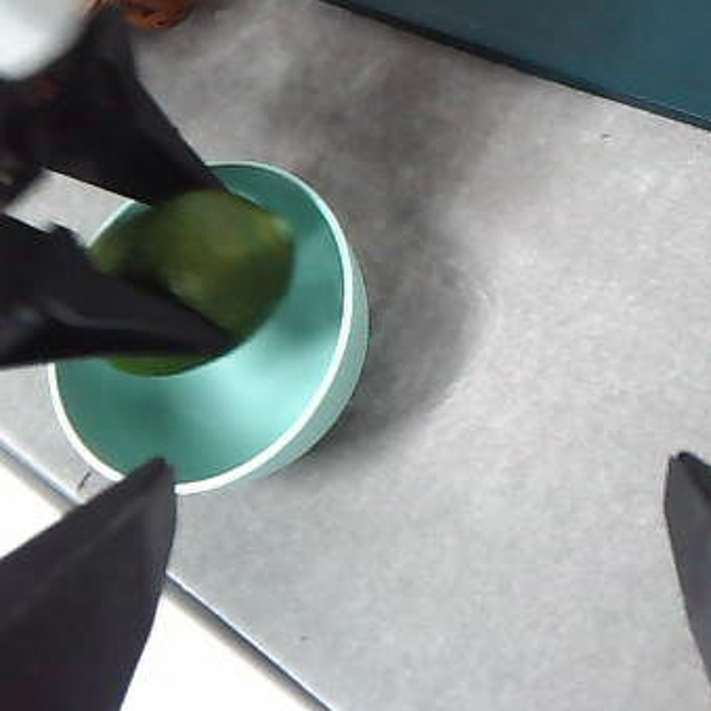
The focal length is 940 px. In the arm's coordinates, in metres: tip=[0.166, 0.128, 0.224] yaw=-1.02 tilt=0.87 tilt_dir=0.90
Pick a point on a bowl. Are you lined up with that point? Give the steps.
Bowl: pixel (300, 368)
Going straight down, the gripper lands at: (666, 612)
Error right in the image: about -0.124 m
Error up in the image: about 0.088 m
Image right, in the arm's axes = (cos(yaw), sin(yaw)) = (cos(-1.02), sin(-1.02)) = (0.523, -0.852)
Image up, in the arm's axes = (-sin(yaw), cos(yaw)) = (0.852, 0.523)
Move = error right * image right + error up * image up = -0.124 * (0.523, -0.852) + 0.088 * (0.852, 0.523) = (0.010, 0.152) m
Goal = tip + move = (0.166, 0.128) + (0.010, 0.152) = (0.176, 0.280) m
Length of the move = sqrt(0.010^2 + 0.152^2) = 0.152 m
Lined up (within 0.02 m)? 0.152 >= 0.02, so no
